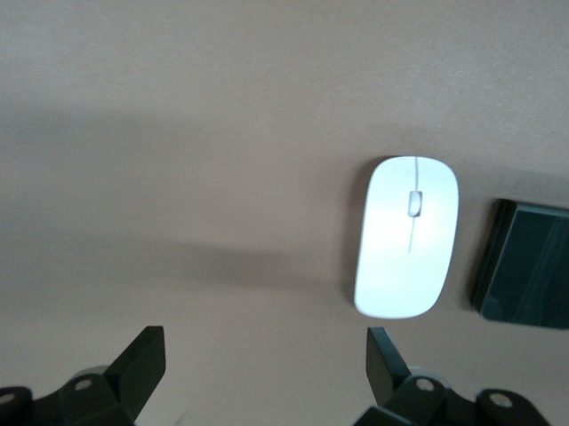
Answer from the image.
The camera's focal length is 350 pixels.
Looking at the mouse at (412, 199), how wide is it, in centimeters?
5.6 cm.
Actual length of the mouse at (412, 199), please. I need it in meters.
0.105 m.
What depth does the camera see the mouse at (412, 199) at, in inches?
7.9 in.
